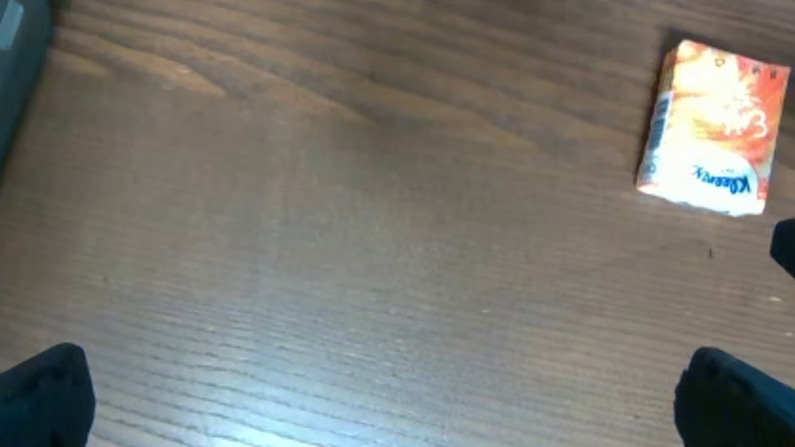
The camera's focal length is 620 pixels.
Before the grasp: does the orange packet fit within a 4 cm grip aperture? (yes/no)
No
